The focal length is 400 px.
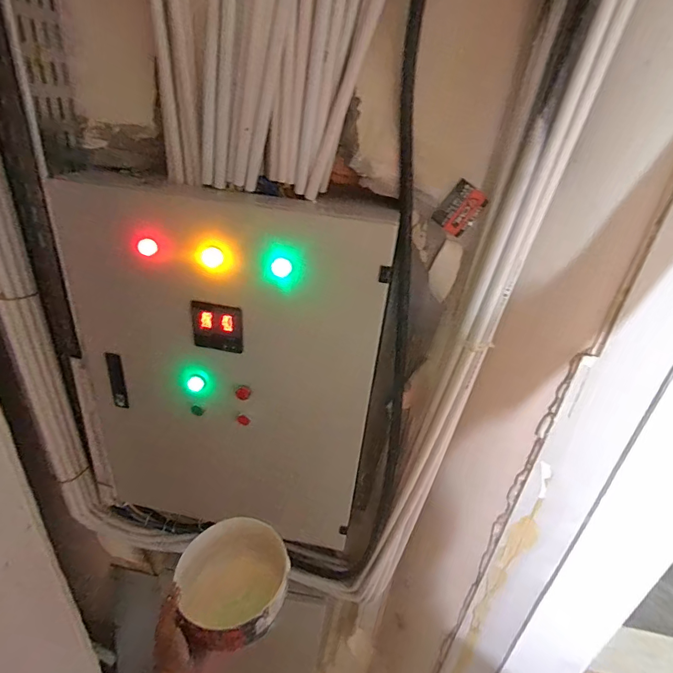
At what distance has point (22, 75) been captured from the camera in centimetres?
60.6

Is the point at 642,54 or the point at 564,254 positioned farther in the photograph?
the point at 564,254

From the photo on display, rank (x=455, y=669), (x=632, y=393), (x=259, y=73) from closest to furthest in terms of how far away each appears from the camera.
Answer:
(x=259, y=73) < (x=632, y=393) < (x=455, y=669)

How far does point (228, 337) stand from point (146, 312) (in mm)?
296

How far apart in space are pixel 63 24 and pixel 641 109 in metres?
0.864

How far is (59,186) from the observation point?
2.278 feet

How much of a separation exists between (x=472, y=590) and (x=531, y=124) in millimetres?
964

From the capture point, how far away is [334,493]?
0.966 metres

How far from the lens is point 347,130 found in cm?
66.2

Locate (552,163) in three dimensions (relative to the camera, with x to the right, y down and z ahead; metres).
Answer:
(0.289, -0.231, 0.536)

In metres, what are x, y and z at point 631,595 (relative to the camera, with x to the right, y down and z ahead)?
(0.639, 0.560, 0.869)

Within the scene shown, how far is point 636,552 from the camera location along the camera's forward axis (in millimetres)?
845

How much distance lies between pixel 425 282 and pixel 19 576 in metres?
1.233

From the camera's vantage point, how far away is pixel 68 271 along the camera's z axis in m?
0.771

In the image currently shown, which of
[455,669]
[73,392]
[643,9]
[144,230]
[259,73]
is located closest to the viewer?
[643,9]

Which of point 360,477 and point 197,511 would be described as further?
point 197,511

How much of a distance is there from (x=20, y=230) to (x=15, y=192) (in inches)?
2.78

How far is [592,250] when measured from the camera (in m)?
0.592

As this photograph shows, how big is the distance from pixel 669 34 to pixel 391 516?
35.96 inches

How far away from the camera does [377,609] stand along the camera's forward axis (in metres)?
1.250

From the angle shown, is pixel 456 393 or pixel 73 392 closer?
pixel 456 393

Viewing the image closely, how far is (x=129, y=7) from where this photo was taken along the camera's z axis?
2.439 ft

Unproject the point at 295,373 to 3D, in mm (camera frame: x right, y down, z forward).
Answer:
(-94, 87, 930)
